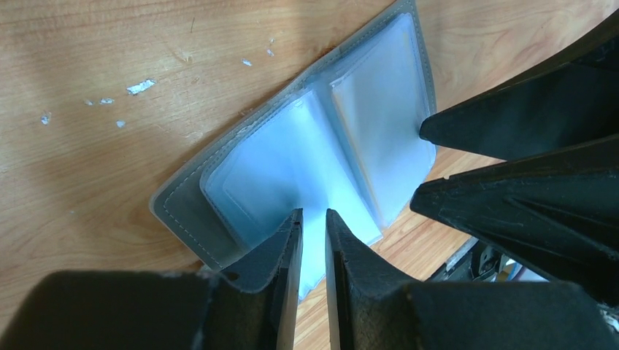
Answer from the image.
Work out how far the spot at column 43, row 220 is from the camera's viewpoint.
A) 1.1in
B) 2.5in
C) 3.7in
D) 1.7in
C
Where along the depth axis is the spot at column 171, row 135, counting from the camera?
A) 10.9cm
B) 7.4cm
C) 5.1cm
A
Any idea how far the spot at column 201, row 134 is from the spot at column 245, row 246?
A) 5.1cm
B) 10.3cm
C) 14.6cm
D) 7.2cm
A
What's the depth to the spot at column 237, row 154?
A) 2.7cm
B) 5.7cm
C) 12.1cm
C
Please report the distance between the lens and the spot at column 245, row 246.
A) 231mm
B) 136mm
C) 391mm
B
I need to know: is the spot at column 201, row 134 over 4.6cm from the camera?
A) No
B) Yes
B
